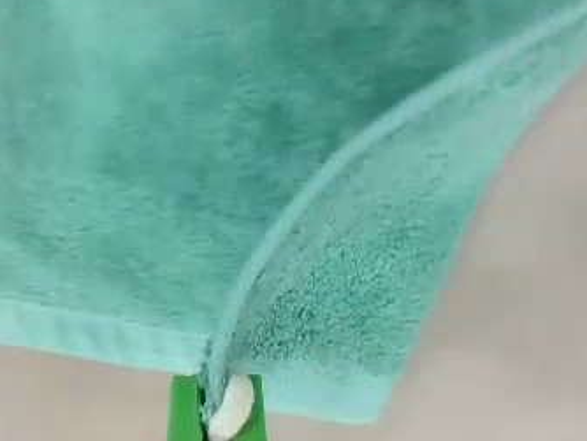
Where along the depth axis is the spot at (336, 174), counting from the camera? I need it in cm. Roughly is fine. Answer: 22
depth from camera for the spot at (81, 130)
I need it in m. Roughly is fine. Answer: 0.20
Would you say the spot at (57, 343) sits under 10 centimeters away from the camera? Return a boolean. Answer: false
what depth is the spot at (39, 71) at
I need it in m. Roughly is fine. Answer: 0.20
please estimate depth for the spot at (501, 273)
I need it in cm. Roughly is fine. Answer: 24
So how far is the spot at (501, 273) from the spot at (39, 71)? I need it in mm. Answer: 185
